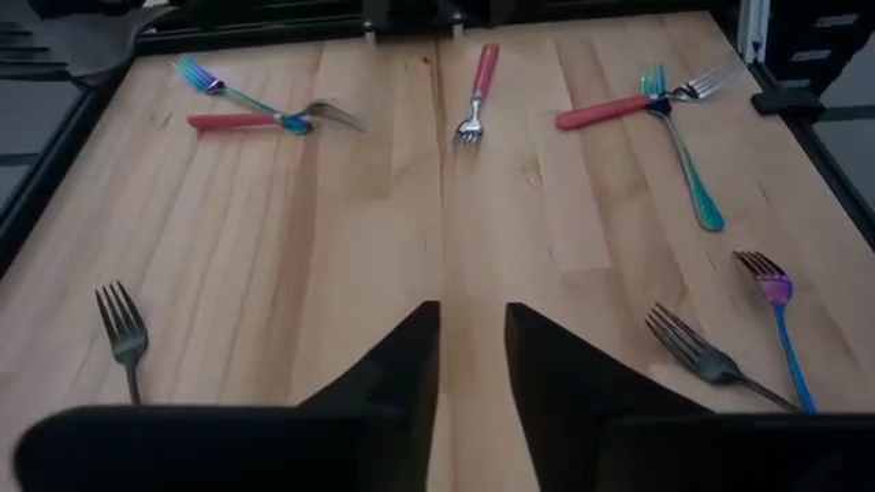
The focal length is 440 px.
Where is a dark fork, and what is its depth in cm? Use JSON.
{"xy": [123, 320], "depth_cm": 35.0}
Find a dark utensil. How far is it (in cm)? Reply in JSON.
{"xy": [74, 47], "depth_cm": 52.6}
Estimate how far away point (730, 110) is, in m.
0.438
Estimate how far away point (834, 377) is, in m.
0.292
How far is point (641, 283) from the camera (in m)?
0.339
